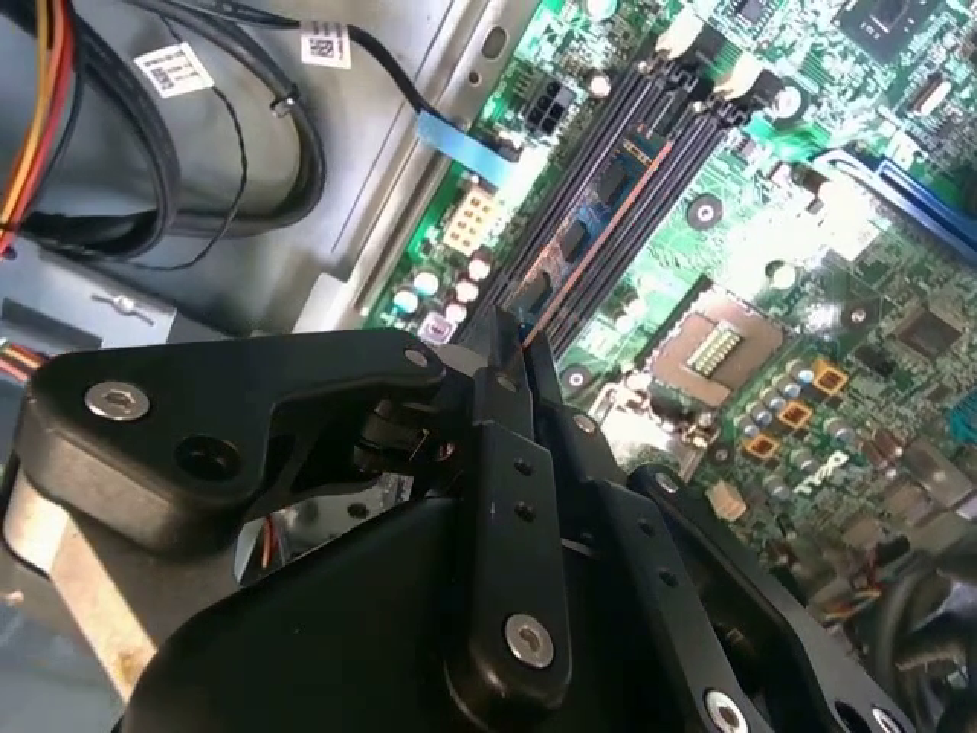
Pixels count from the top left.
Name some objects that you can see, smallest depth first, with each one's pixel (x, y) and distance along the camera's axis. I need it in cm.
orange wire: [32, 159]; 14.3 cm
black cable: [128, 235]; 18.8 cm
black cable: [948, 637]; 20.2 cm
green motherboard: [741, 235]; 20.5 cm
black cable: [893, 603]; 22.2 cm

